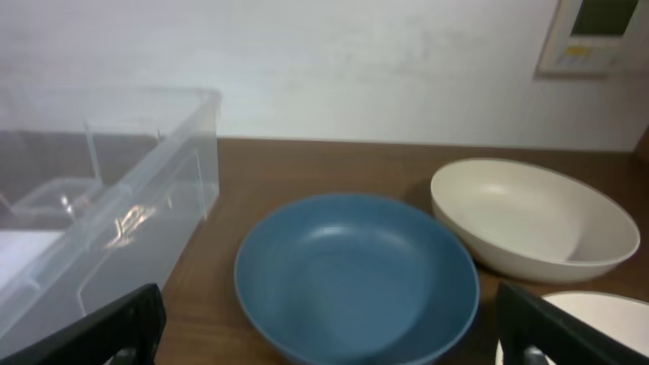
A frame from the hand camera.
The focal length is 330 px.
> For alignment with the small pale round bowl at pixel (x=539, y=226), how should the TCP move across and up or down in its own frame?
26.9 centimetres right, 14.8 centimetres down
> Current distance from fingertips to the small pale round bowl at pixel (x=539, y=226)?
41.2 centimetres
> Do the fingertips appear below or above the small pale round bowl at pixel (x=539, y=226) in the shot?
below
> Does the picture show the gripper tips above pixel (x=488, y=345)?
yes
